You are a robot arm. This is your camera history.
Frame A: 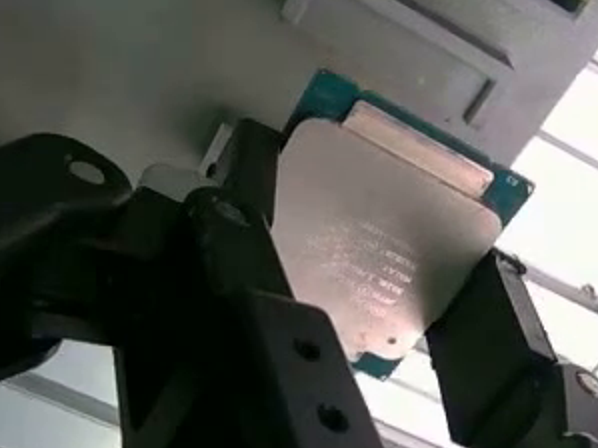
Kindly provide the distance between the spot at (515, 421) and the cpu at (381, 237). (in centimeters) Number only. 4.1
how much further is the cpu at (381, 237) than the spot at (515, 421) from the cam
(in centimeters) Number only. 2.3
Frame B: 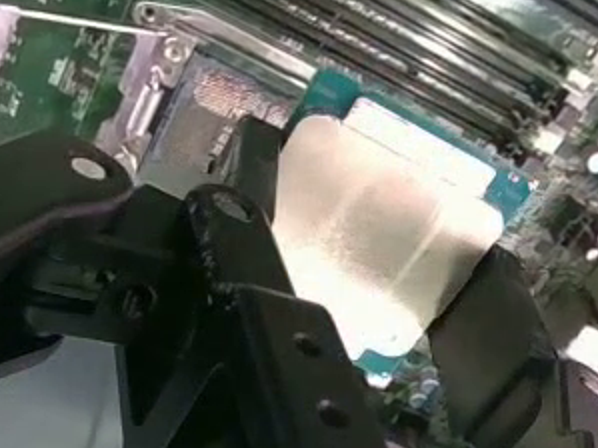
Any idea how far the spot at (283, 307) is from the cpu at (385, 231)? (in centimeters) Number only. 5.8
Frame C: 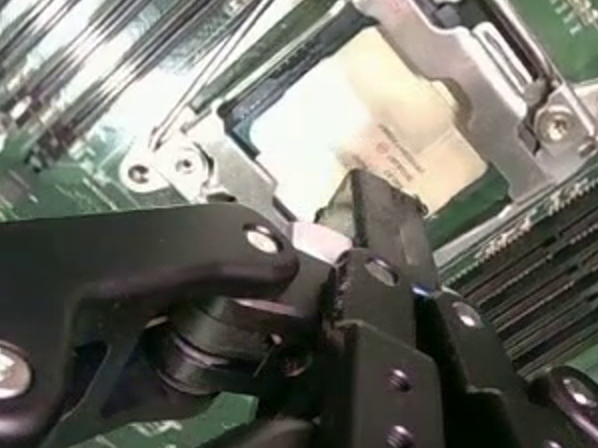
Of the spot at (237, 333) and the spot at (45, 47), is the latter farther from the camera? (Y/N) Y
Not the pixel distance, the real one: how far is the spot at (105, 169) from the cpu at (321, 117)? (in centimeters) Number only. 5.5
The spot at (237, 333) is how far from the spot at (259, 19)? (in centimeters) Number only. 8.5
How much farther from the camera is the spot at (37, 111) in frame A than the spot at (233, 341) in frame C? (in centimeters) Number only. 10.2
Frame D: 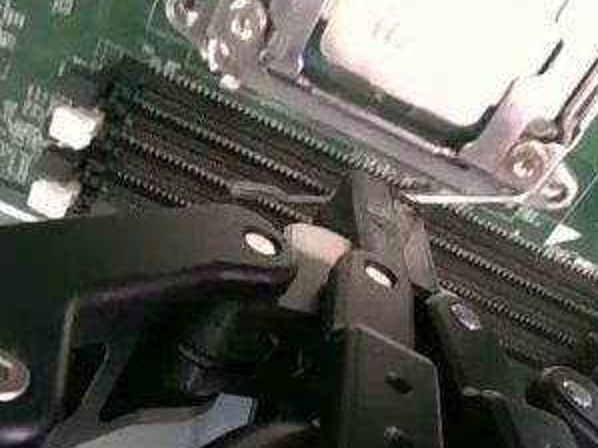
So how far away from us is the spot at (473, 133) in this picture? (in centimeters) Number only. 17.8
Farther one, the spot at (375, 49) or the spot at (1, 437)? spot at (375, 49)
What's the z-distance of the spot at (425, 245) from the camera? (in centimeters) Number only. 14.1
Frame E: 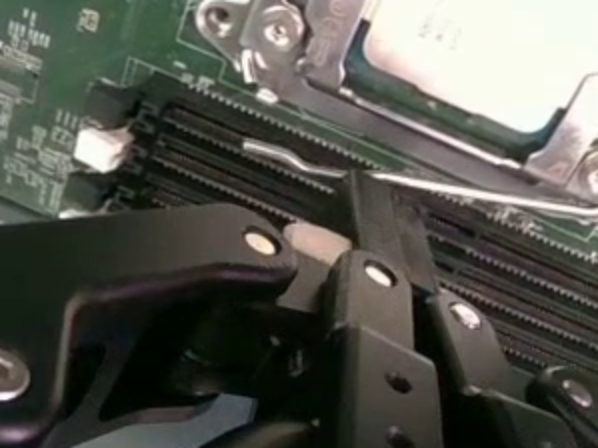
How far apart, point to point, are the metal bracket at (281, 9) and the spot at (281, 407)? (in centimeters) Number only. 8.2
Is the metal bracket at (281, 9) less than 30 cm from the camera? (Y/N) Y
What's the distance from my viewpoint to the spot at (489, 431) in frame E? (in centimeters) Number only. 9.6
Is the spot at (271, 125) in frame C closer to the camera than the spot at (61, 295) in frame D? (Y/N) N
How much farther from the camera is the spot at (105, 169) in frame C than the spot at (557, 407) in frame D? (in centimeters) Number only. 8.1
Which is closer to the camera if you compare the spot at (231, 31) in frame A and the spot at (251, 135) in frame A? spot at (251, 135) in frame A
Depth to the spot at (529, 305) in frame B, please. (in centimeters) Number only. 13.6
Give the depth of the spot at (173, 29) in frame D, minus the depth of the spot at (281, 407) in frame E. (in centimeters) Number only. 7.6
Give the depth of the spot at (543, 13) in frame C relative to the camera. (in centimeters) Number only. 17.2
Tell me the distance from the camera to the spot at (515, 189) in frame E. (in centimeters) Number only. 16.8
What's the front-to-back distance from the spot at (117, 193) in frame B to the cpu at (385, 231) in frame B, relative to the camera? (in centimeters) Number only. 4.1
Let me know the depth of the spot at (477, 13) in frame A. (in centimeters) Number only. 19.7
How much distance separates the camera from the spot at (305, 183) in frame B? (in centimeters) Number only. 14.1
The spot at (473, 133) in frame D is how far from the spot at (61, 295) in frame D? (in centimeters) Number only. 11.8
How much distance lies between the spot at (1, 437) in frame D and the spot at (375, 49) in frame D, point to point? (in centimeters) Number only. 12.4
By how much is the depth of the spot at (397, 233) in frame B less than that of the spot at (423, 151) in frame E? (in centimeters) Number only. 2.2
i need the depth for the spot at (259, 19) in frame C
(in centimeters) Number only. 17.3
